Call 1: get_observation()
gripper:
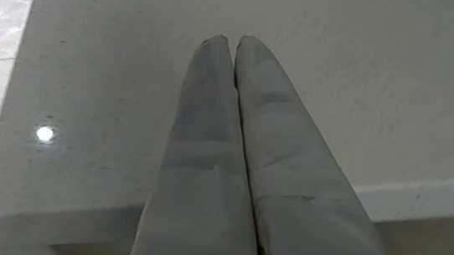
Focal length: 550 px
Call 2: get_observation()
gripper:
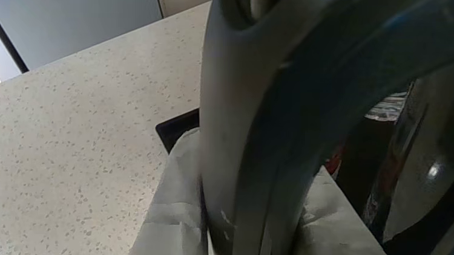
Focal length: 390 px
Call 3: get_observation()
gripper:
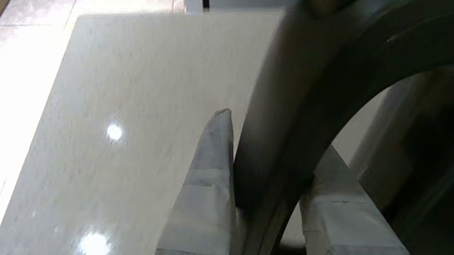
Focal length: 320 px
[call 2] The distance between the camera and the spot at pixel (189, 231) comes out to 90mm.
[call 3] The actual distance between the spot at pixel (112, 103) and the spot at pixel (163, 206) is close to 149mm.
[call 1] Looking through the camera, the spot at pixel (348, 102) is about 386mm away.
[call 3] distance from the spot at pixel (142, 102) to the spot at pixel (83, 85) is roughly 82mm
